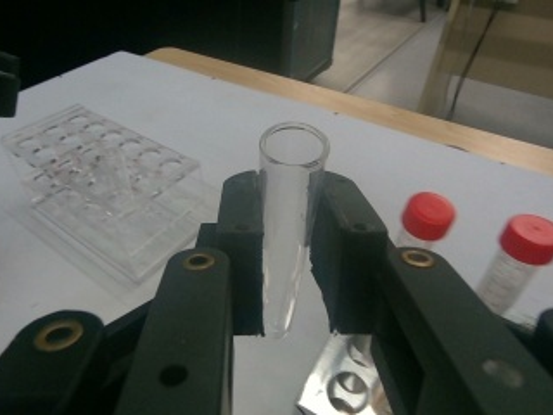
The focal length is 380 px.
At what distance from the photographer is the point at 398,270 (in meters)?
0.072

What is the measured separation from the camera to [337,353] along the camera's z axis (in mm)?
177

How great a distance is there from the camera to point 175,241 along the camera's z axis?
31.4 centimetres

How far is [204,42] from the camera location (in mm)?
1359

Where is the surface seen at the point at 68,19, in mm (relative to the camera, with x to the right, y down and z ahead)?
(-523, -472, 913)

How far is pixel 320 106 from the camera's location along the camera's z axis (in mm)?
549

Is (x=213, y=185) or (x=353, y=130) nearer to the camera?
(x=213, y=185)

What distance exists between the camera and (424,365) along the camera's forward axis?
0.193 feet

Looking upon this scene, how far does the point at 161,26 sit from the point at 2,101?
3.719 ft

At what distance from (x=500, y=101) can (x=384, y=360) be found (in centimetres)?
236.4

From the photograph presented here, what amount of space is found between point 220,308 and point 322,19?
6.668 feet

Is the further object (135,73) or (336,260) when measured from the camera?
(135,73)

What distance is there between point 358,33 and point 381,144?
2.732 m

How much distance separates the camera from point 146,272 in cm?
29.1

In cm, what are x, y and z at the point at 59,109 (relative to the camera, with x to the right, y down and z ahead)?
(-28.5, -12.9, 47.8)

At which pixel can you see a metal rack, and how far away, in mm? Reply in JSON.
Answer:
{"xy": [337, 384], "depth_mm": 167}

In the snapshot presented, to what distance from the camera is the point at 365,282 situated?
83 millimetres

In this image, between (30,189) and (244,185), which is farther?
(30,189)
